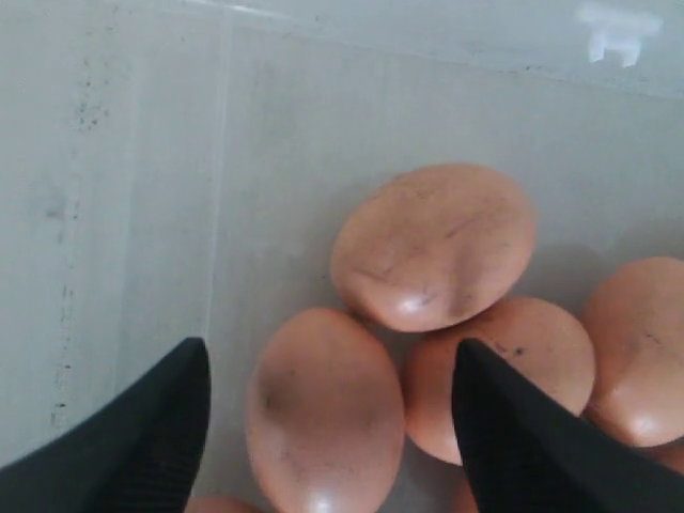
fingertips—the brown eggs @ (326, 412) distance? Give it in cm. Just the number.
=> 0.9
